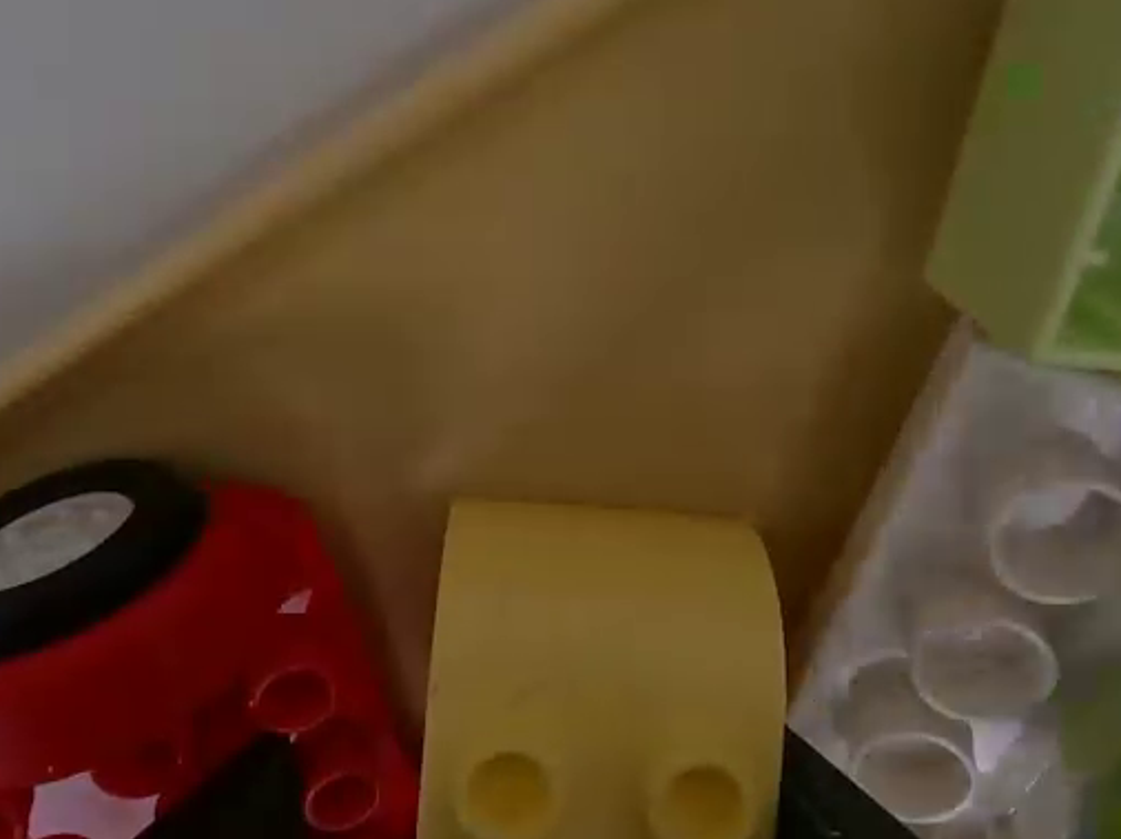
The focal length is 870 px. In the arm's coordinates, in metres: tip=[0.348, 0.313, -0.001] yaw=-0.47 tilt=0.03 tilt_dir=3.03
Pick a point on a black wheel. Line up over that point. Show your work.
Black wheel: pixel (52, 561)
Going straight down, the gripper lands at: (517, 775)
Error right in the image ~ -0.041 m
Error up in the image ~ 0.032 m
Image right, in the arm's axes = (cos(yaw), sin(yaw)) = (cos(-0.47), sin(-0.47)) = (0.892, -0.453)
Image up, in the arm's axes = (-sin(yaw), cos(yaw)) = (0.453, 0.892)
Move = error right * image right + error up * image up = -0.041 * (0.892, -0.453) + 0.032 * (0.453, 0.892) = (-0.022, 0.047) m
Goal = tip + move = (0.348, 0.313) + (-0.022, 0.047) = (0.326, 0.360) m
Length of the move = sqrt((-0.022)**2 + 0.047**2) = 0.052 m
Lined up to begin with (within 0.02 m)? 0.052 >= 0.02, so no
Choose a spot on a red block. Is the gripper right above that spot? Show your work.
Red block: pixel (207, 632)
Going straight down, the gripper lands at: (517, 775)
Error right in the image ~ -0.028 m
Error up in the image ~ 0.026 m
Image right, in the arm's axes = (cos(yaw), sin(yaw)) = (cos(-0.47), sin(-0.47)) = (0.892, -0.453)
Image up, in the arm's axes = (-sin(yaw), cos(yaw)) = (0.453, 0.892)
Move = error right * image right + error up * image up = -0.028 * (0.892, -0.453) + 0.026 * (0.453, 0.892) = (-0.013, 0.036) m
Goal = tip + move = (0.348, 0.313) + (-0.013, 0.036) = (0.335, 0.349) m
Length of the move = sqrt((-0.013)**2 + 0.036**2) = 0.038 m
Lined up (within 0.02 m)? 0.038 >= 0.02, so no
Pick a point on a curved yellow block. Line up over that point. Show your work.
Curved yellow block: pixel (603, 612)
Going straight down, the gripper lands at: (517, 775)
Error right in the image ~ 0.008 m
Error up in the image ~ 0.026 m
Image right, in the arm's axes = (cos(yaw), sin(yaw)) = (cos(-0.47), sin(-0.47)) = (0.892, -0.453)
Image up, in the arm's axes = (-sin(yaw), cos(yaw)) = (0.453, 0.892)
Move = error right * image right + error up * image up = 0.008 * (0.892, -0.453) + 0.026 * (0.453, 0.892) = (0.019, 0.020) m
Goal = tip + move = (0.348, 0.313) + (0.019, 0.020) = (0.367, 0.333) m
Length of the move = sqrt(0.019**2 + 0.020**2) = 0.028 m
Lined up to begin with (within 0.02 m)? 0.028 >= 0.02, so no
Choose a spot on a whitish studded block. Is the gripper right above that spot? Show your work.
Whitish studded block: pixel (984, 656)
Going straight down, the gripper lands at: (517, 775)
Error right in the image ~ 0.051 m
Error up in the image ~ 0.012 m
Image right, in the arm's axes = (cos(yaw), sin(yaw)) = (cos(-0.47), sin(-0.47)) = (0.892, -0.453)
Image up, in the arm's axes = (-sin(yaw), cos(yaw)) = (0.453, 0.892)
Move = error right * image right + error up * image up = 0.051 * (0.892, -0.453) + 0.012 * (0.453, 0.892) = (0.051, -0.012) m
Goal = tip + move = (0.348, 0.313) + (0.051, -0.012) = (0.399, 0.301) m
Length of the move = sqrt(0.051**2 + (-0.012)**2) = 0.052 m
Lined up (within 0.02 m)? 0.052 >= 0.02, so no
